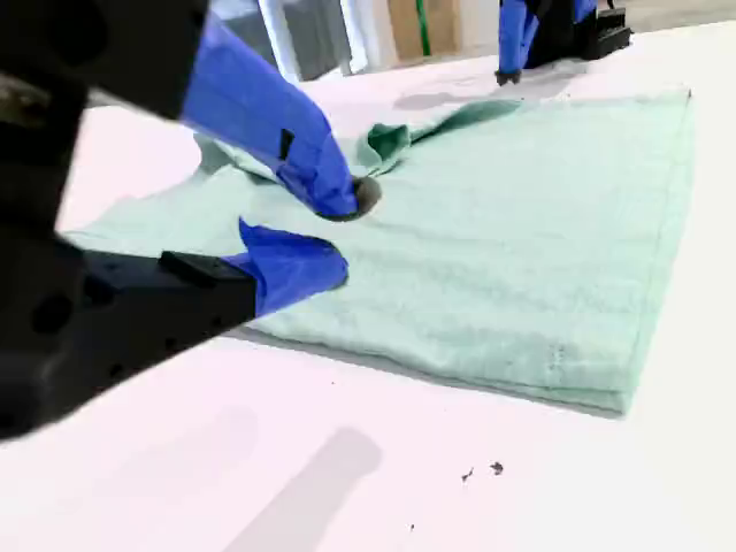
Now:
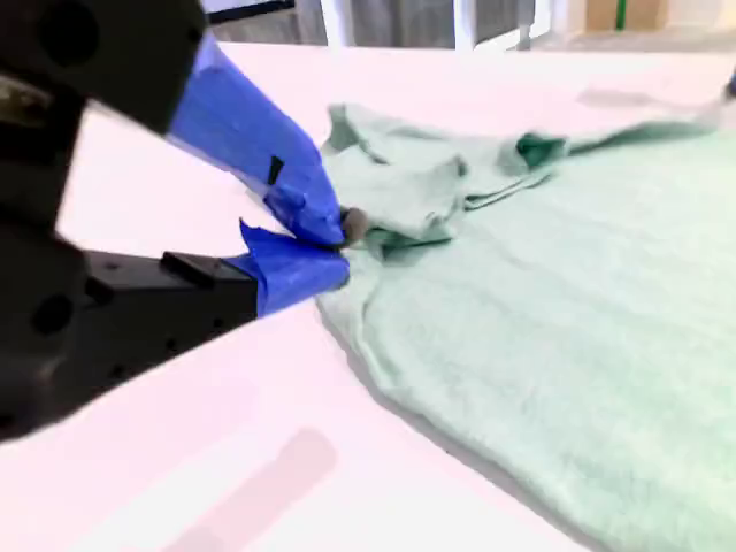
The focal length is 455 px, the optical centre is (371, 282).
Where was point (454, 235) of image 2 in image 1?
hidden
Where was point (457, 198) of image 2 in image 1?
hidden
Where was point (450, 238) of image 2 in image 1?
hidden
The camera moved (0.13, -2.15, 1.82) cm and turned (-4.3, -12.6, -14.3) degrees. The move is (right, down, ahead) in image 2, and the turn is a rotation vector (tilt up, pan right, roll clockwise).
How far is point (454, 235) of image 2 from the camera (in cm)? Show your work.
In image 1: hidden, so can't triangulate
Estimated depth ≈ 18.4 cm
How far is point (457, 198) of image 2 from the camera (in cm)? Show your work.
In image 1: hidden, so can't triangulate
Estimated depth ≈ 19.8 cm
